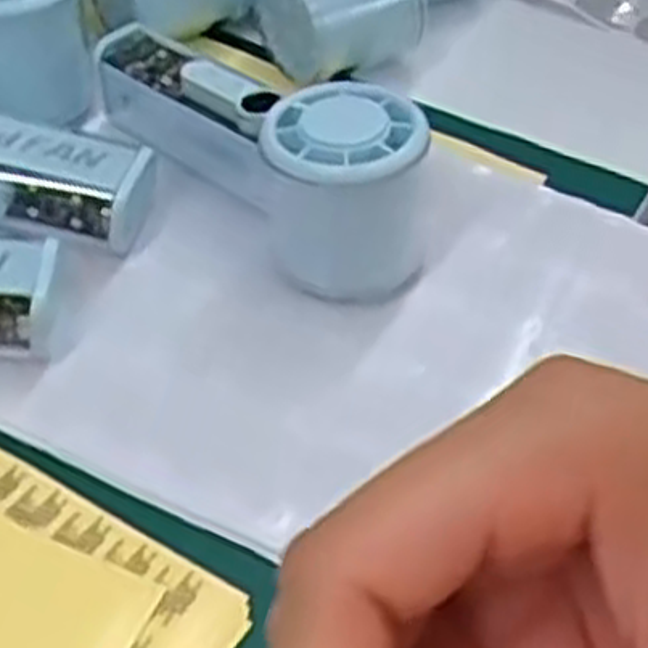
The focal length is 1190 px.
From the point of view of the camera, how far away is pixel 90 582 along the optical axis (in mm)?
352

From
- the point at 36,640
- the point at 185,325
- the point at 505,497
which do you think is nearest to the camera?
the point at 505,497

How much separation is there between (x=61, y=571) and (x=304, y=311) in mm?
121

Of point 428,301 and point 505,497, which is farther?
point 428,301

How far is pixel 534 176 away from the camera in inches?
19.30

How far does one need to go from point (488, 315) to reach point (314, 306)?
0.063 metres

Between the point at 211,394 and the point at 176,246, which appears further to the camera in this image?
the point at 176,246

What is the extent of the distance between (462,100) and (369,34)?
11.6 centimetres

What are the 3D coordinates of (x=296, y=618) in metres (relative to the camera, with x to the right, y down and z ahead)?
(-0.003, 0.040, 0.167)

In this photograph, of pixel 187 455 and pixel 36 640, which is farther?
pixel 187 455

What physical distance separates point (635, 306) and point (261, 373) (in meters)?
0.144

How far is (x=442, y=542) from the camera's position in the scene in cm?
16.7

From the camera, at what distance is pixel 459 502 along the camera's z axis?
0.546ft

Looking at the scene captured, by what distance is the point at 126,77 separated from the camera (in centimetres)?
47.3

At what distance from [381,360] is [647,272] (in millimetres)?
115

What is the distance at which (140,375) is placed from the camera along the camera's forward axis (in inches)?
15.92

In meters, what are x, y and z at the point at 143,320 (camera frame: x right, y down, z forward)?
(-0.062, -0.001, 0.424)

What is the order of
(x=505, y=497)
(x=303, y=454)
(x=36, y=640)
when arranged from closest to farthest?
(x=505, y=497) < (x=36, y=640) < (x=303, y=454)

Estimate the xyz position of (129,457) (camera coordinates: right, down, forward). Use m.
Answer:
(-0.060, 0.041, 0.381)

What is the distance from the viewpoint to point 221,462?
37.8 cm

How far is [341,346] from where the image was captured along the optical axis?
0.409m

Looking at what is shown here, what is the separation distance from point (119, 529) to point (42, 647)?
0.131 ft

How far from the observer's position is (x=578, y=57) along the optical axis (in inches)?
23.28
